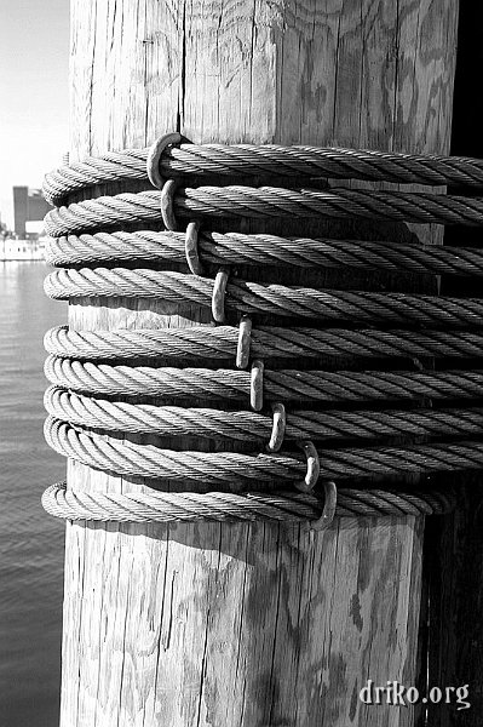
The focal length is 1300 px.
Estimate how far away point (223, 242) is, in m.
1.07
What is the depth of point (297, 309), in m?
1.08
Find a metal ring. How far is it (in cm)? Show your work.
Pixel: (157, 155)
Opposite edges: (150, 182), (174, 131)
Size in the image = √((174 - 150)² + (182 - 131)²) = 56 px
Actual size ≈ 4.7 cm
Distance from the camera = focal length · actual size / size in the image = 1300 · 4.7 / 56 = 109.1 cm
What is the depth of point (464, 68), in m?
1.31
